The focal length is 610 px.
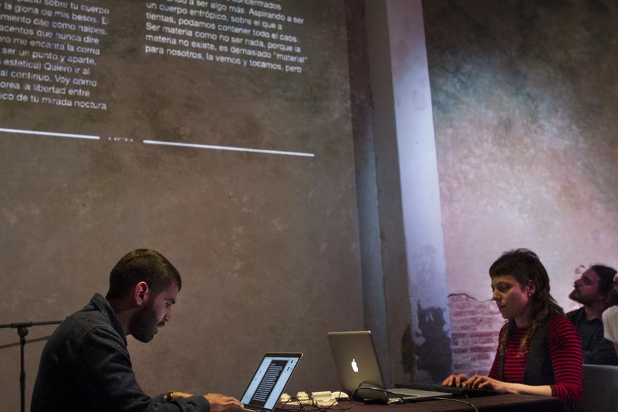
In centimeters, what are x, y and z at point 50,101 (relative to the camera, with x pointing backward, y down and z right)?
(-383, -67, -166)

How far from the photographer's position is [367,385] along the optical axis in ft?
8.11

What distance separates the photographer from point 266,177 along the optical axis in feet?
14.3

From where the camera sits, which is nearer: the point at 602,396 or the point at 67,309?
the point at 602,396

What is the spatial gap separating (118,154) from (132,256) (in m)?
1.91

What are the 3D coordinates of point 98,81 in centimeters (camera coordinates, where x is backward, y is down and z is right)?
(-398, -83, -140)

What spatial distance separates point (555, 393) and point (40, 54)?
3483 millimetres

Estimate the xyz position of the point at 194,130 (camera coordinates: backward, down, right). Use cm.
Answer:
(-421, -53, -80)

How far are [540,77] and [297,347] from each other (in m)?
3.46

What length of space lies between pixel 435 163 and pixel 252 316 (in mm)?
1797

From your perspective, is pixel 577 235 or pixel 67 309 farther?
pixel 577 235

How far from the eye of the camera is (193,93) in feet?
14.0

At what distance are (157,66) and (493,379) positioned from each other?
9.77ft

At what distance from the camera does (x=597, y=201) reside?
5.65 meters

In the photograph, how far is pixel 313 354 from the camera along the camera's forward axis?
4.25 metres

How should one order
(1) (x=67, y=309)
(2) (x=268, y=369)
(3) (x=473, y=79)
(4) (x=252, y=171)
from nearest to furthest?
(2) (x=268, y=369) < (1) (x=67, y=309) < (4) (x=252, y=171) < (3) (x=473, y=79)

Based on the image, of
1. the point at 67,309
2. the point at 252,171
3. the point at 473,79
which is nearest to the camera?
the point at 67,309

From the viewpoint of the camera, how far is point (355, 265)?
4.51 meters

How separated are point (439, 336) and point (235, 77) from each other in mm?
2363

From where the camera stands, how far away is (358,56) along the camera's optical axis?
494 cm

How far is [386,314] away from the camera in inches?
177

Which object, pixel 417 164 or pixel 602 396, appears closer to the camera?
pixel 602 396

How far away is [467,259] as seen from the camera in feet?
16.4
